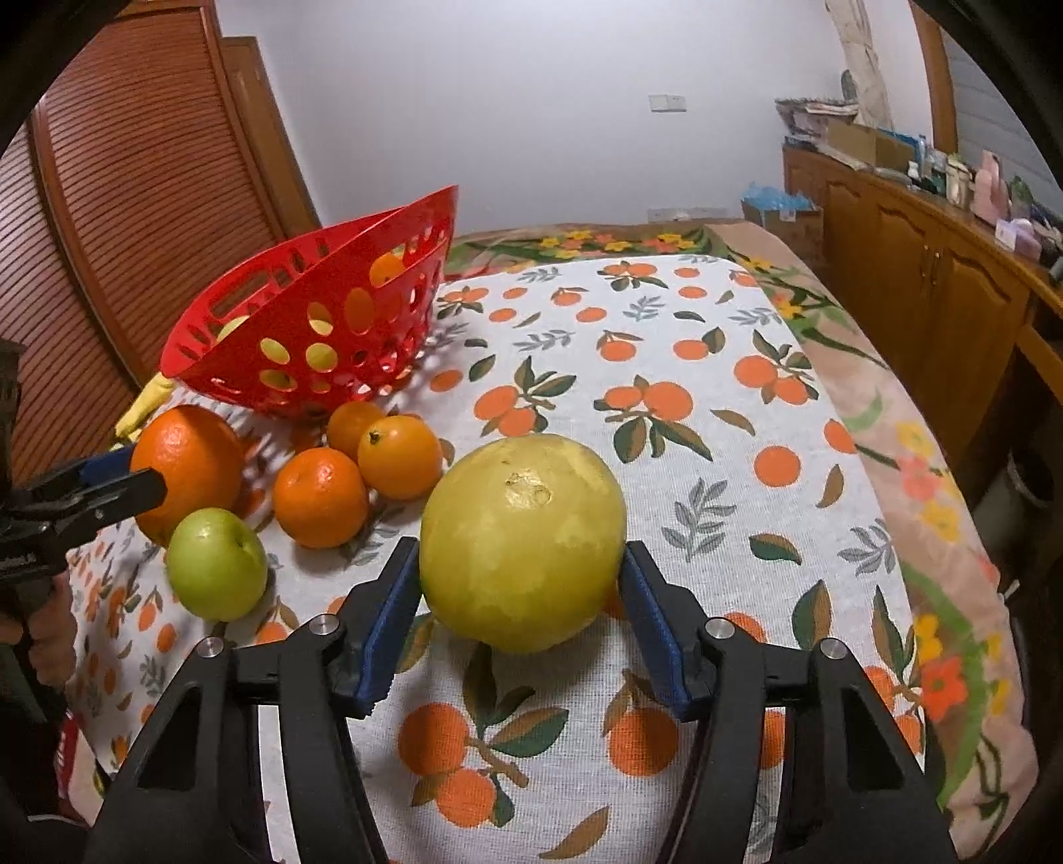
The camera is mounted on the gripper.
From the camera's view, would pushing the green fruit at (525, 523) on its right side make it slide toward the apple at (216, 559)? Answer in JSON.
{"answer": "yes"}
If this photo were flipped horizontally, left to right, would the apple be on the right or left side of the green fruit at (525, 523)? Answer in JSON.
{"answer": "right"}
